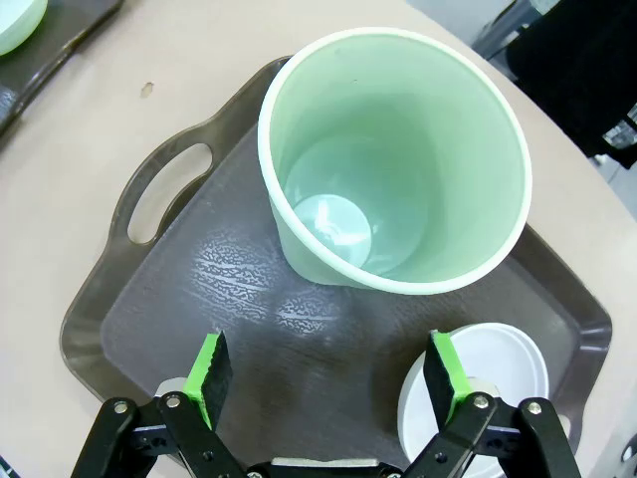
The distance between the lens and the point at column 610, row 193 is 0.313 metres.
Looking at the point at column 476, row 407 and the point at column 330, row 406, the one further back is the point at column 330, row 406.
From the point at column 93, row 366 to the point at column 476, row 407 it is 0.241 metres.
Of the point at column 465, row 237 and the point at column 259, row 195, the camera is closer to the point at column 465, row 237.
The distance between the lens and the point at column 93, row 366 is 0.209 metres.
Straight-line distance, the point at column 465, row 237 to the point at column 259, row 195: 0.159 metres.
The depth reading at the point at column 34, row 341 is 0.217 metres.
